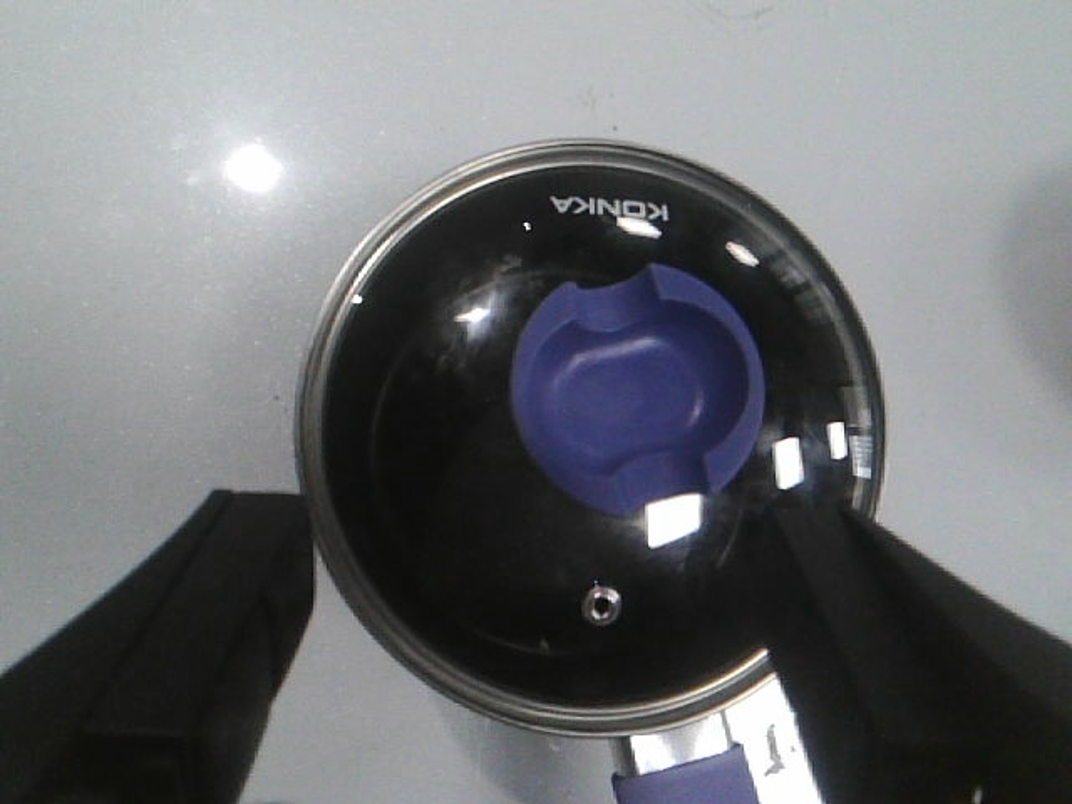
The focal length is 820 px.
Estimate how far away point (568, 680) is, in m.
0.226
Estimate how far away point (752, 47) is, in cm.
37.3
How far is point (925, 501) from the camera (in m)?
0.334
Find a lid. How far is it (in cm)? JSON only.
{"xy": [587, 359], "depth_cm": 19.5}
